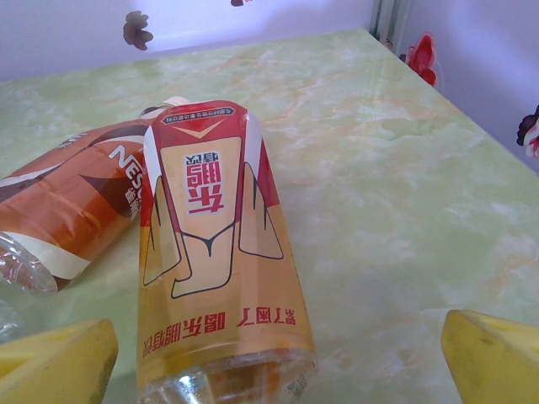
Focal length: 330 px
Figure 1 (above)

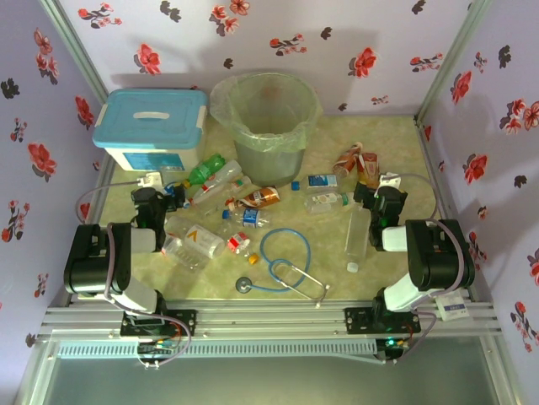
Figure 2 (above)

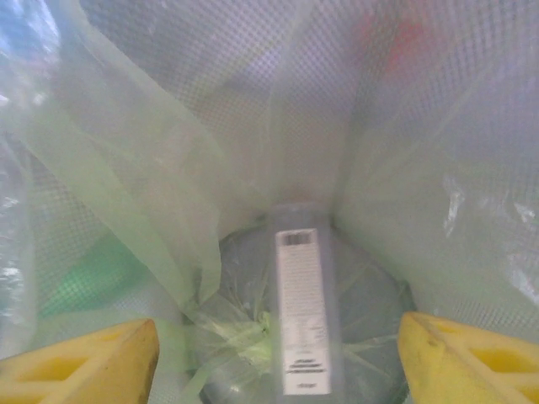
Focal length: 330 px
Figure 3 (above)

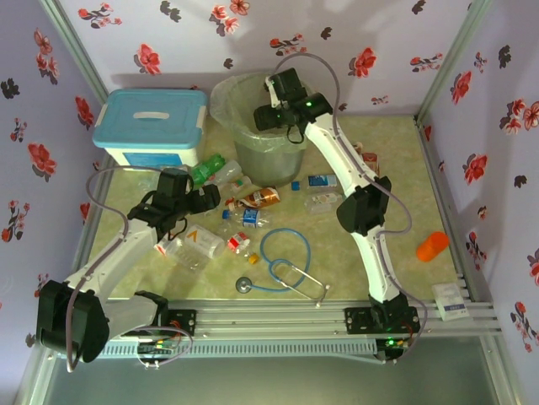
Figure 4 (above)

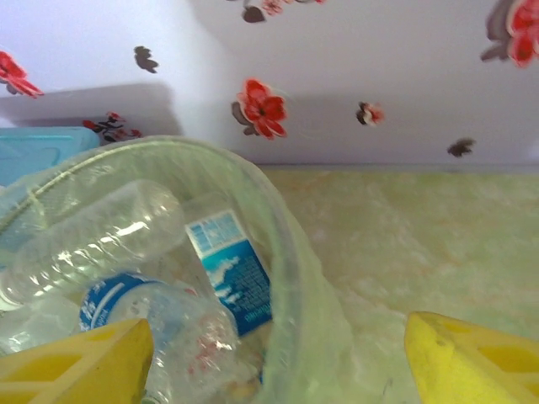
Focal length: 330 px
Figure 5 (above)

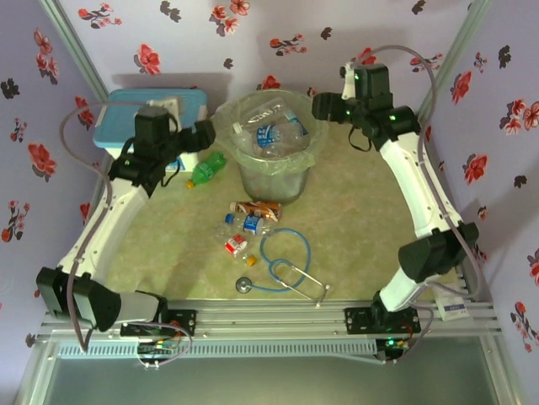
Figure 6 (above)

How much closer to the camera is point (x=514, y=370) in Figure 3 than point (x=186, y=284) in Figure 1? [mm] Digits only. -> 42
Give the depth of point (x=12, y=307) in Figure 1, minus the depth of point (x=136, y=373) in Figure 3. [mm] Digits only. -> 94
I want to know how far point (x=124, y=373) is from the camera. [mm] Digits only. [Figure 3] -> 74
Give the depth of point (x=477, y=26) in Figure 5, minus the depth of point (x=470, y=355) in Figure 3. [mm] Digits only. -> 262
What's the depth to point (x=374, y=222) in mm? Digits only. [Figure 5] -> 474
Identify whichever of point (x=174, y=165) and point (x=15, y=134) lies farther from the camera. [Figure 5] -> point (x=15, y=134)
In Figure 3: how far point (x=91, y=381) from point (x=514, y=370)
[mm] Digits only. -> 86
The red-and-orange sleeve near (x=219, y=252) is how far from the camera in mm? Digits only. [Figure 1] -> 118
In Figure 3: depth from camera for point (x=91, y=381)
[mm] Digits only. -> 62
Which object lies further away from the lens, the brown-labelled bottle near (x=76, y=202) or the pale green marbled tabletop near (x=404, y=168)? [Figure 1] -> pale green marbled tabletop
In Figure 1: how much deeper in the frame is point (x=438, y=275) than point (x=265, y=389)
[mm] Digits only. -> 74
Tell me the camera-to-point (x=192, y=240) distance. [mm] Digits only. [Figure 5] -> 244
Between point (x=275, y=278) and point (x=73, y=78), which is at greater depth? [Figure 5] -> point (x=73, y=78)
